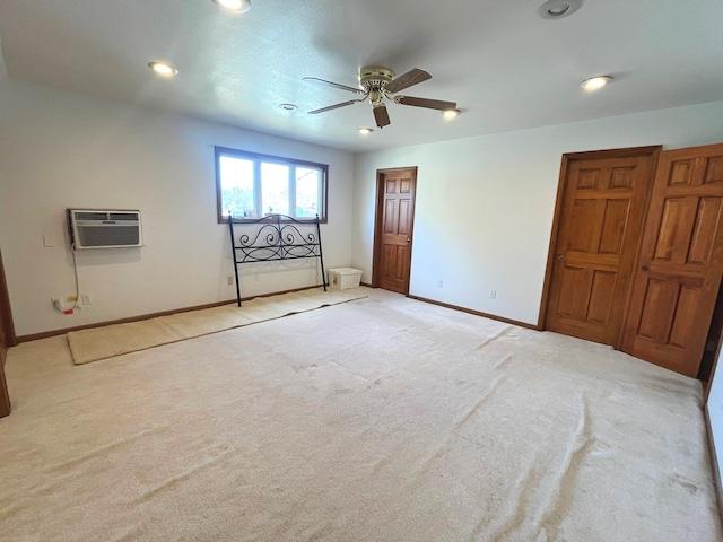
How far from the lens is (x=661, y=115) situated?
295 cm

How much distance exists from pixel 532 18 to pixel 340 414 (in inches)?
102

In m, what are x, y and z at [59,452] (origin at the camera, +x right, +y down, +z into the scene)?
(-1.66, 1.00, 1.74)

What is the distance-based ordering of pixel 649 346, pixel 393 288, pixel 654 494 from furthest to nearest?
pixel 393 288, pixel 649 346, pixel 654 494

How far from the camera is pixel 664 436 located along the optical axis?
2055mm

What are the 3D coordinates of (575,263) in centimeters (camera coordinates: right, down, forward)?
(246, -8, 363)

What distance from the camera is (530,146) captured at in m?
3.75

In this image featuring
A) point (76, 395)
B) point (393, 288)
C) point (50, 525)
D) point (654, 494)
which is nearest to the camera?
point (50, 525)

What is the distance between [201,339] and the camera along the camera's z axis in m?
3.28

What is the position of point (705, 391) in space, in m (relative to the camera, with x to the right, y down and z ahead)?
(2.68, 0.94, 2.46)

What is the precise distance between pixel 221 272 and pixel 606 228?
470 centimetres

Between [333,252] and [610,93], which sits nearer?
[610,93]

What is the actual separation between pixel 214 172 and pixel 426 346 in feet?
11.1

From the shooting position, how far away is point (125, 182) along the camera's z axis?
345cm

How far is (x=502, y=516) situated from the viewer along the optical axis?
4.81 feet

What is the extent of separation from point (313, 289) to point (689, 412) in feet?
14.9

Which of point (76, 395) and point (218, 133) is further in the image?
point (218, 133)

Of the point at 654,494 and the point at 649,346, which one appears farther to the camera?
the point at 649,346

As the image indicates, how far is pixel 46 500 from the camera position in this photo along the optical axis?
145cm

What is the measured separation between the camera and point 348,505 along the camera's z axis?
4.91 ft

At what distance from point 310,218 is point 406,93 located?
9.47 feet

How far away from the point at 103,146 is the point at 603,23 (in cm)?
428

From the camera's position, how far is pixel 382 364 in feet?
9.50
